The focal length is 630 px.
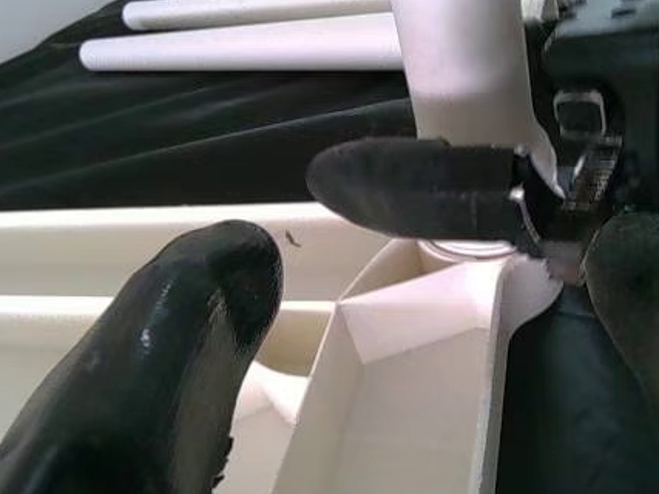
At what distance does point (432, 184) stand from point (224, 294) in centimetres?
8.6

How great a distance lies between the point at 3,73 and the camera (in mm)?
627

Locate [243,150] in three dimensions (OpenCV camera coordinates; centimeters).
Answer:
(-5.6, -6.4, 41.5)

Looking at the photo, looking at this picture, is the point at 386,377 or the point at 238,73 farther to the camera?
the point at 238,73

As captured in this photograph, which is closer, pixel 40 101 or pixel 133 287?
pixel 133 287

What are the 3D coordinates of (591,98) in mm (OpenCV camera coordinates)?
(62, -35, 143)

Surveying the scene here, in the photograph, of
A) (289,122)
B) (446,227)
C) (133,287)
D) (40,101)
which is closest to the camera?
(133,287)

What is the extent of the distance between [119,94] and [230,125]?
14.9 centimetres

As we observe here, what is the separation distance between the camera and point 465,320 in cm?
21.5

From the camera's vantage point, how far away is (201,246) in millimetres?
84

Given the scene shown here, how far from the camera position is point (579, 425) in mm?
210

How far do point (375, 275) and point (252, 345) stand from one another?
13.0 centimetres

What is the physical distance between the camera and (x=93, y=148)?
478mm

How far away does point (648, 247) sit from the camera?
3.10 inches

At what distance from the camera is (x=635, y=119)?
138mm

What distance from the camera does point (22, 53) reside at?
63.9 centimetres

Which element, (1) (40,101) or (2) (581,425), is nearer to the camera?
(2) (581,425)

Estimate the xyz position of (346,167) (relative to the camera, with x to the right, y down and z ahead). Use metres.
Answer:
(0.005, -0.021, 0.168)

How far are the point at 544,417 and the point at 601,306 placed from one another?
0.13 m

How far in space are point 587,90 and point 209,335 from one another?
113 millimetres

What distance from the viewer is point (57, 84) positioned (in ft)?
1.98

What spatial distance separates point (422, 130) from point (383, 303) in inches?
2.30

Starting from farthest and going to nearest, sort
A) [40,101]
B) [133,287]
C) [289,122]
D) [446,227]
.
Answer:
[40,101]
[289,122]
[446,227]
[133,287]
